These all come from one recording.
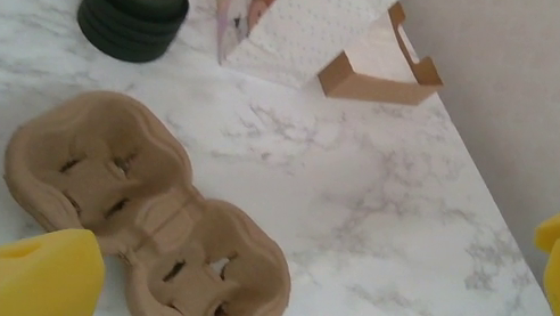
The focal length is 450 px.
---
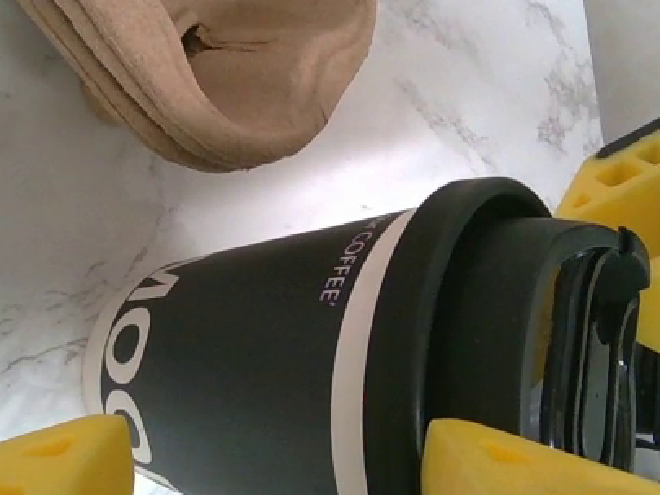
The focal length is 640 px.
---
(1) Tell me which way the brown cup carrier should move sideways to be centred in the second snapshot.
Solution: Right
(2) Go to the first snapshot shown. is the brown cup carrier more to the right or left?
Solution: Left
